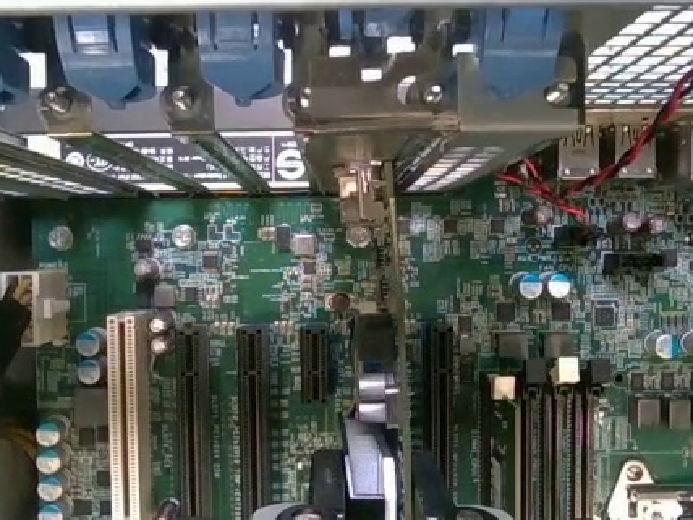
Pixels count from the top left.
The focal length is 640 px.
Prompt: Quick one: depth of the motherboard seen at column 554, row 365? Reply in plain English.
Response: From the lens, the motherboard seen at column 554, row 365 is about 20.0 cm away.

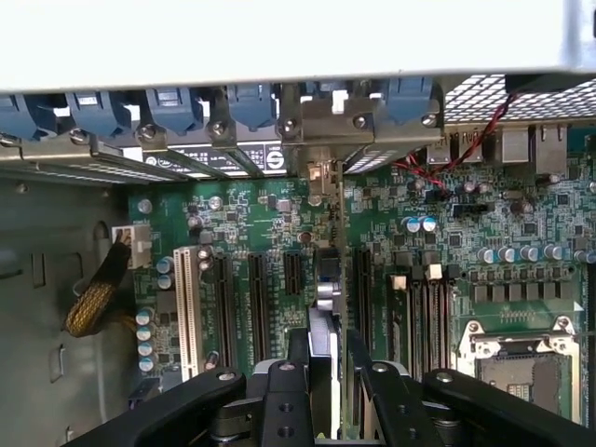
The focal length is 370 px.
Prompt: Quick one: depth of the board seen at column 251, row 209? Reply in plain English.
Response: From the lens, the board seen at column 251, row 209 is about 21.6 cm away.

